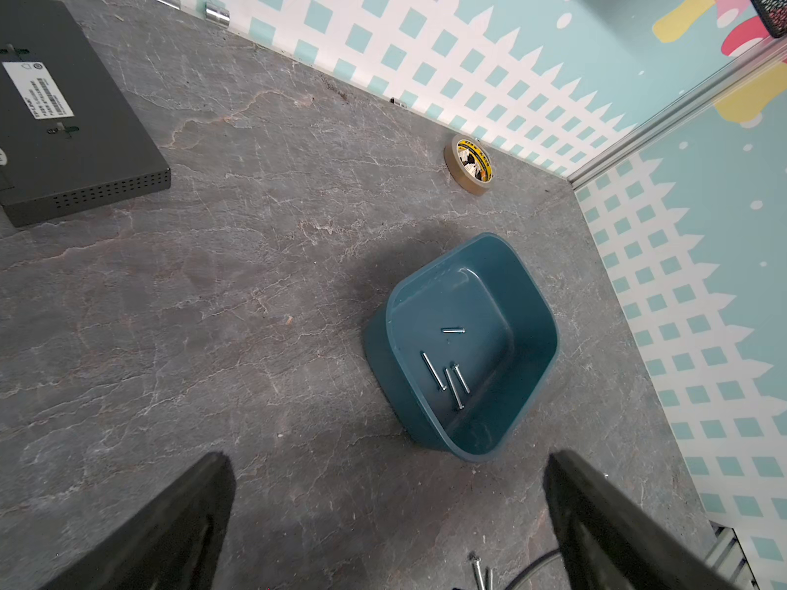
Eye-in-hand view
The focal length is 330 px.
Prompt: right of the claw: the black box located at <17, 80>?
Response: no

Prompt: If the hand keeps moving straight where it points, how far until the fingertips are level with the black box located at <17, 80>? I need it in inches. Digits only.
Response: 7.8

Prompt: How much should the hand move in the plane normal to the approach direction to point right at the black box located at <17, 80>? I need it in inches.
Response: left: 9.9; up: 4.1

